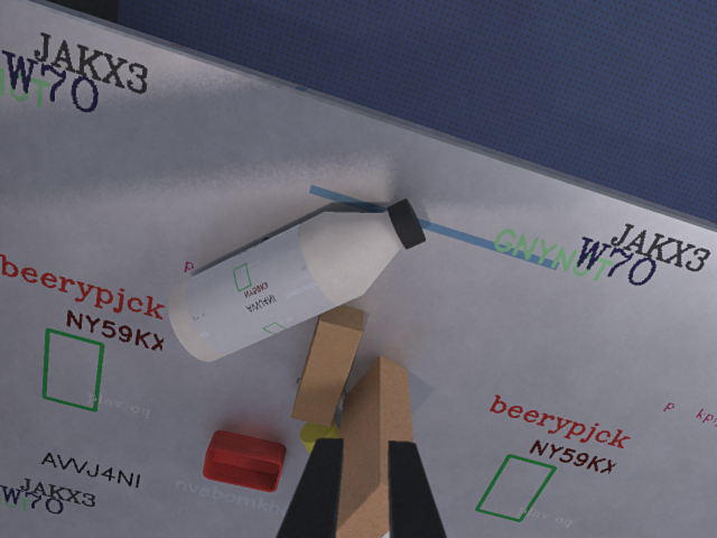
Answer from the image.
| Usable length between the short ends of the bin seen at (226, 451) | 0.061 m |
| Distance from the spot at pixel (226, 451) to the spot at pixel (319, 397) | 0.106 m |
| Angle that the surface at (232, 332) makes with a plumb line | 77° |
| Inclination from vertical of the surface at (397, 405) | 0° |
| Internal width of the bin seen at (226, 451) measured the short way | 0.033 m |
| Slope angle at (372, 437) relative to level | 90° |
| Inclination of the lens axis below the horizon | 65° |
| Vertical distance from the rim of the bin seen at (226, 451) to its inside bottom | 0.018 m |
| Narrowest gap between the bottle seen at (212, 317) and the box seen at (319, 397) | 0.007 m |
